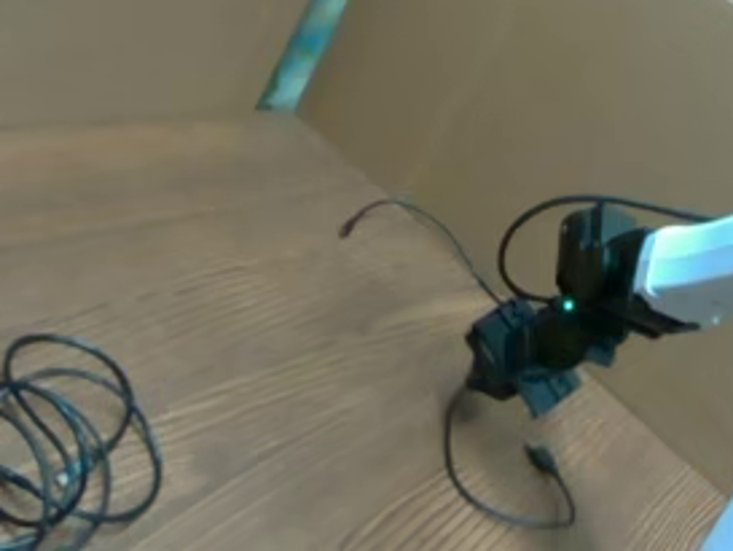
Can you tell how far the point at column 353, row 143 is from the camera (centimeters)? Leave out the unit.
119.7
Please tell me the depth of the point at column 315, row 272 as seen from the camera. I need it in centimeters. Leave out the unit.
94.5
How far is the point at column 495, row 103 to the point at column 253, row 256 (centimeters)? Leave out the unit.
36.3
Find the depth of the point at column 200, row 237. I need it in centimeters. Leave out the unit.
89.4
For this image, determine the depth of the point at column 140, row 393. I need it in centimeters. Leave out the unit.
69.7
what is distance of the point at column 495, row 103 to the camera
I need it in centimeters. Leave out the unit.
106.0
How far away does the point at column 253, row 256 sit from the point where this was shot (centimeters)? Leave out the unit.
91.3
